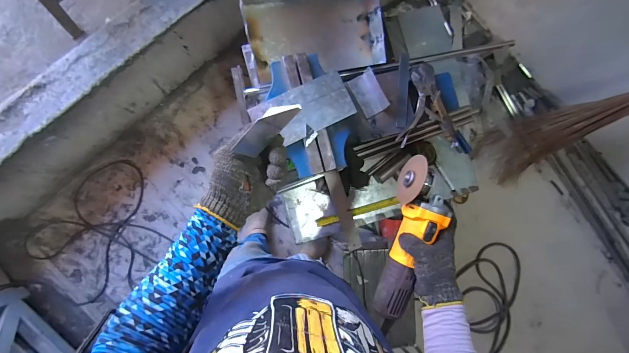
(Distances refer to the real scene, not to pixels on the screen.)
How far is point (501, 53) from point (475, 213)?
2.701 ft

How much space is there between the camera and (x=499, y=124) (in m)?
1.478

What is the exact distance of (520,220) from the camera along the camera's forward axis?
4.935 feet

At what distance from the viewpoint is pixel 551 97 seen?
4.990ft

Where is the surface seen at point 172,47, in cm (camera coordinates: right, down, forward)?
(-51.9, -47.3, 105.9)

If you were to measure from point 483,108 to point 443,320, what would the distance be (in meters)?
1.416

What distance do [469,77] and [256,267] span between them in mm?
1414

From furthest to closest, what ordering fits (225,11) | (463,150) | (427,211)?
(225,11), (463,150), (427,211)

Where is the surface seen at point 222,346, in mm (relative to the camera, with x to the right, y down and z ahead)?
(-96, 178, 302)

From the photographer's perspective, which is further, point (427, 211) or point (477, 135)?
point (477, 135)

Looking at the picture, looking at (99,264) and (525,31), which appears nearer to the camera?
(99,264)

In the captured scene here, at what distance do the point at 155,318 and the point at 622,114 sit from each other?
1.556 m

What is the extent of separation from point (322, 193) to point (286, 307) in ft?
1.648

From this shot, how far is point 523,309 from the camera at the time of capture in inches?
58.08

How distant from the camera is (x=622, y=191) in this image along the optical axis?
5.402 ft

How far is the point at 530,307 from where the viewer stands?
146.7cm

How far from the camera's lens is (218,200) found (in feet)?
1.295

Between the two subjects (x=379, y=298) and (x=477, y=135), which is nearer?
(x=379, y=298)

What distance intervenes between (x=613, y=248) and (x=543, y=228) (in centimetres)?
51.3

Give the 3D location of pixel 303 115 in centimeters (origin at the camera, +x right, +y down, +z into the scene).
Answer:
(-2.2, -12.6, 59.5)

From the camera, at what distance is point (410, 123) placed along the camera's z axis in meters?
0.697

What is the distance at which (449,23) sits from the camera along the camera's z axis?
59.92 inches

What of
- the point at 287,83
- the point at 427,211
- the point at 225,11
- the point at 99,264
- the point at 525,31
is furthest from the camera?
the point at 525,31
